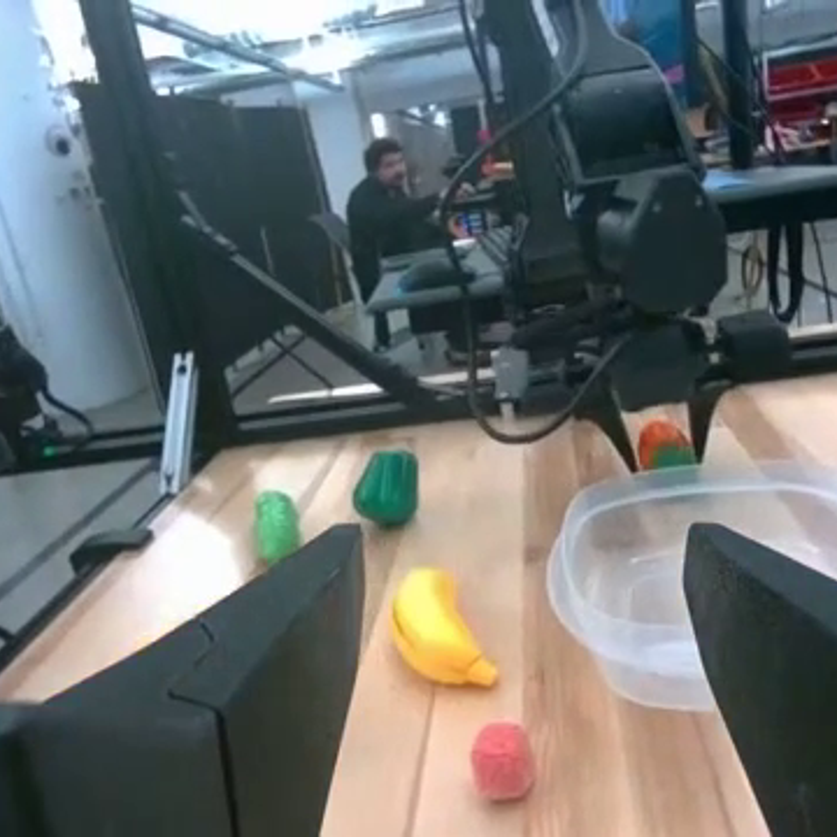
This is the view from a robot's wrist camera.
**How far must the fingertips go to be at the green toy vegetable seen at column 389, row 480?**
Around 44.7 cm

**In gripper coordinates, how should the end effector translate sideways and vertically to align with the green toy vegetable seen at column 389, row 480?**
6.1 cm to the left, 17.6 cm down

